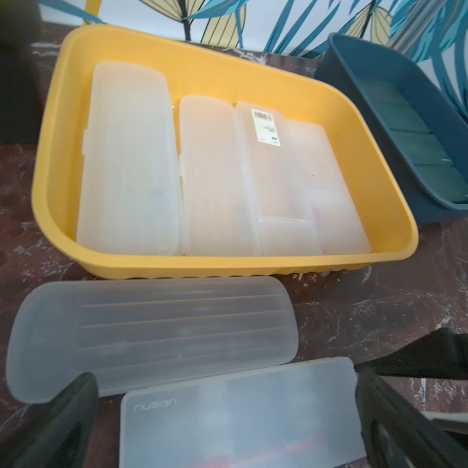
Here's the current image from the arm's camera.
Find: distance between gripper tips and the yellow plastic tray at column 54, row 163. Measure in cm. Just the number. 17.9
If I wanted my jaws lined up with the ribbed frosted case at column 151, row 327, how far would I slide sideways? Measure in cm. left by 5.9
Along the gripper's forward direction, how far do the fingertips have left to the ribbed frosted case? Measure in cm. Just the number. 9.0
